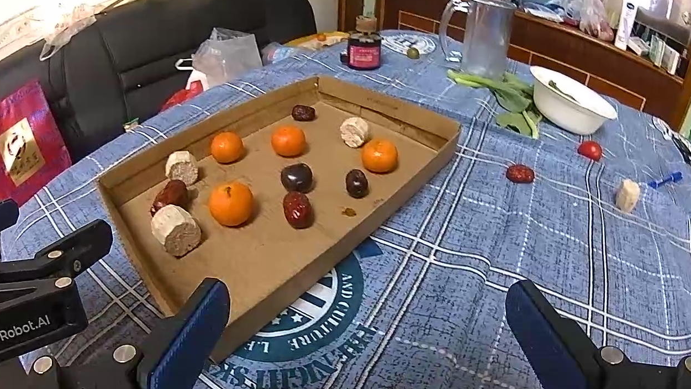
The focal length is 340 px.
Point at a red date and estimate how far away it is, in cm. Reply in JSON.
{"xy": [296, 206], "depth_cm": 25.0}
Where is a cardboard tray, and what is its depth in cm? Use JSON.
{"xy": [266, 261], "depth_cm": 22.9}
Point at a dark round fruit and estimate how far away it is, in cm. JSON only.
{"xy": [296, 177], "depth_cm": 27.7}
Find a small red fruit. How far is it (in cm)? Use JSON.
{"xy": [591, 149], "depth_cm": 36.2}
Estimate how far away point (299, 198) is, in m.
0.256
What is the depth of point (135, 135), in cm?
33.6
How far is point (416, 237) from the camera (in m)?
0.261
